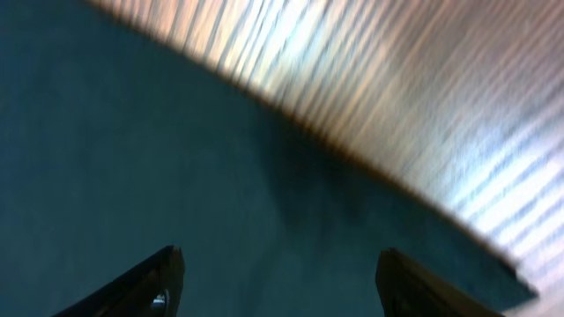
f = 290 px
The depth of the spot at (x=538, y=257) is 5.2 in.
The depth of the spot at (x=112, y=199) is 7.5 in.
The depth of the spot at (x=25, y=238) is 9.2 in.
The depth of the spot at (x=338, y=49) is 4.7 in.
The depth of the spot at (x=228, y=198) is 6.5 in.
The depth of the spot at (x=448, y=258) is 5.7 in.
